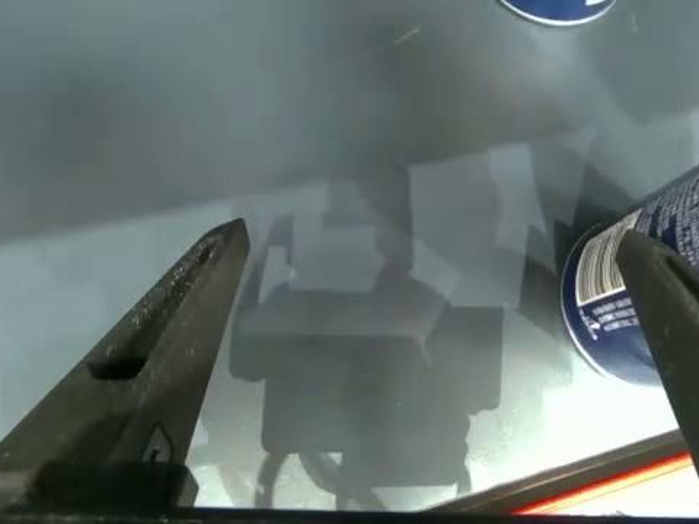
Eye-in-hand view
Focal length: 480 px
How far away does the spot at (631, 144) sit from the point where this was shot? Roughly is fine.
~0.18 m
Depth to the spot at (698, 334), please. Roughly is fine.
~0.09 m
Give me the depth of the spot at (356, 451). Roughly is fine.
~0.16 m
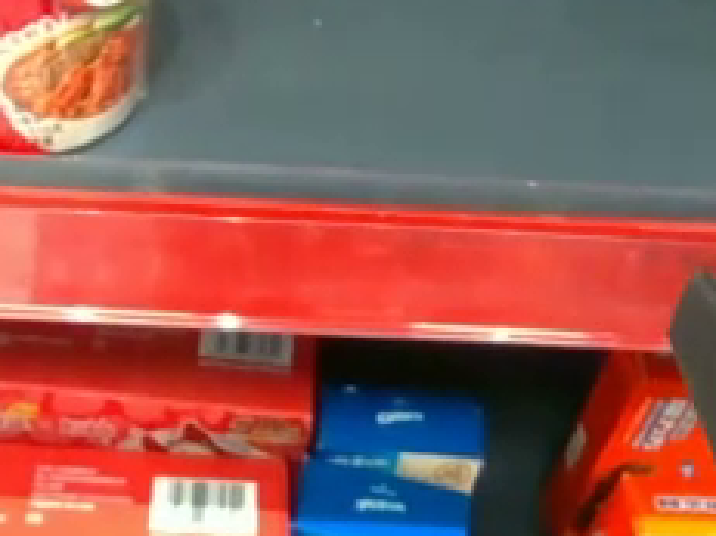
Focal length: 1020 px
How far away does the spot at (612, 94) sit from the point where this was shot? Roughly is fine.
~0.36 m
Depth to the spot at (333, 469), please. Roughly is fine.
~0.57 m
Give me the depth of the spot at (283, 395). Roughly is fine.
~0.58 m
